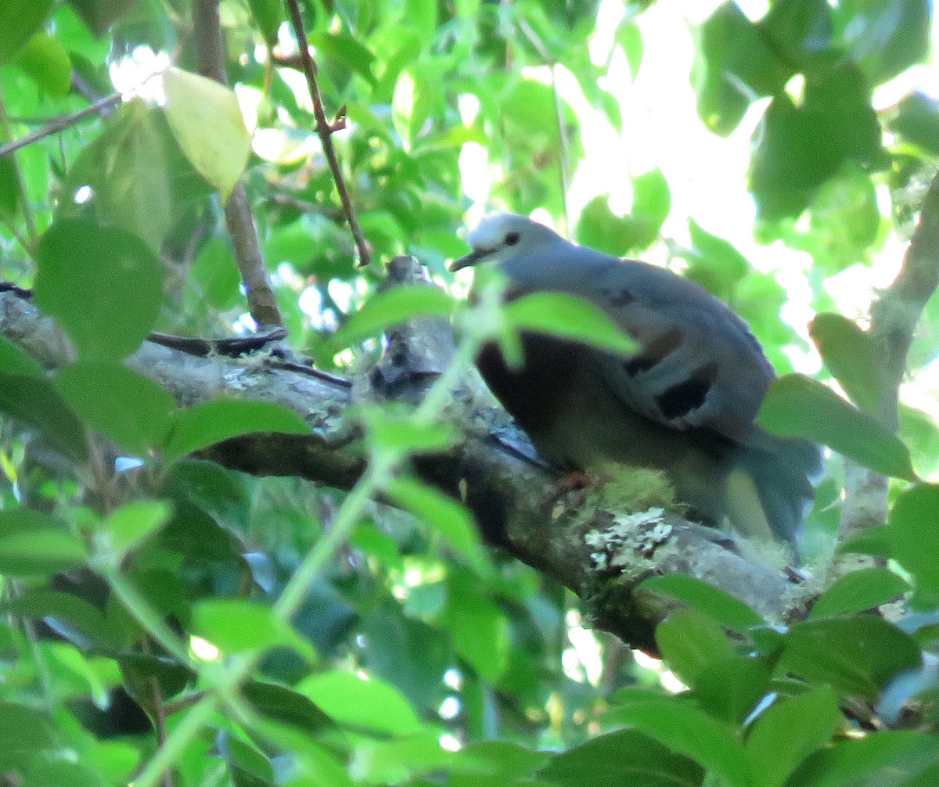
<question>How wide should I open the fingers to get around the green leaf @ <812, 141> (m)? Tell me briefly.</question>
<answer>0.050 metres wide.</answer>
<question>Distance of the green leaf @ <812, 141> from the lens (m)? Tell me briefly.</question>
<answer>0.687 metres from the camera.</answer>
